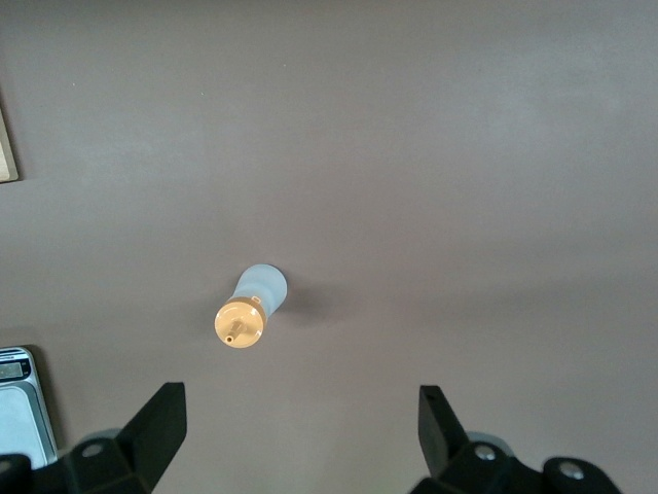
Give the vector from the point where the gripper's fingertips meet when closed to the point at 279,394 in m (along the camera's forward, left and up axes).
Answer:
(0.448, 0.070, -0.165)

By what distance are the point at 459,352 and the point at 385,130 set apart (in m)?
0.34

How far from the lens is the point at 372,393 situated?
0.61 m

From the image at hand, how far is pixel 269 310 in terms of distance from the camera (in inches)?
18.76

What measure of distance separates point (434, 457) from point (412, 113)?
0.49 meters

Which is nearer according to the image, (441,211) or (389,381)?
(441,211)

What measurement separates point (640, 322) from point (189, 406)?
0.69 metres

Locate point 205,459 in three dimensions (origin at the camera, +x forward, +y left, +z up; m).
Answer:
(0.632, 0.202, -0.337)

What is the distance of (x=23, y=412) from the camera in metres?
0.58

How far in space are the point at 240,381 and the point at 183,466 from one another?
0.587 feet

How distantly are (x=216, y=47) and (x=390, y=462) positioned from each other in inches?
26.16

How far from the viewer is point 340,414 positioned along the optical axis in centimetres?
61.7

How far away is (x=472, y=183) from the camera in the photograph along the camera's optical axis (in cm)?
55.5

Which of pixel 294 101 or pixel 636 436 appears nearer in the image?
pixel 294 101

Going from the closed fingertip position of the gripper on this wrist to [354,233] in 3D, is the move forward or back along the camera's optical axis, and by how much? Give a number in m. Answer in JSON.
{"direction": "forward", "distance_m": 0.404}

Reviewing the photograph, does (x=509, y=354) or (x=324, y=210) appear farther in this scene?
(x=509, y=354)

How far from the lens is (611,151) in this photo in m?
0.55

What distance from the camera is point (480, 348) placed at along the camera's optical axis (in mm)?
596

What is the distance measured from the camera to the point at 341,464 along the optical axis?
2.072 ft

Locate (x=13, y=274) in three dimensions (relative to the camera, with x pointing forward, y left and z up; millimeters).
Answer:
(581, 468, -38)

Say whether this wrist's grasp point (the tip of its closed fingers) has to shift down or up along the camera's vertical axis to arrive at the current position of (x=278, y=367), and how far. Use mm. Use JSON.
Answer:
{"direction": "down", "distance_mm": 121}

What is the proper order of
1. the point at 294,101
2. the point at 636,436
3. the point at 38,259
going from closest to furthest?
the point at 294,101 < the point at 38,259 < the point at 636,436

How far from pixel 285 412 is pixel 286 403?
0.01 m

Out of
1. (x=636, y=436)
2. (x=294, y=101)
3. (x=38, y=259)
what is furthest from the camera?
(x=636, y=436)

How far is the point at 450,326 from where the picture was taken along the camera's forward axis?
23.26 inches

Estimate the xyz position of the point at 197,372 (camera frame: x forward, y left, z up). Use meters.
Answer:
(0.606, 0.204, -0.188)

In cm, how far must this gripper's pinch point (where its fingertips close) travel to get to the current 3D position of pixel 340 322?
43.0
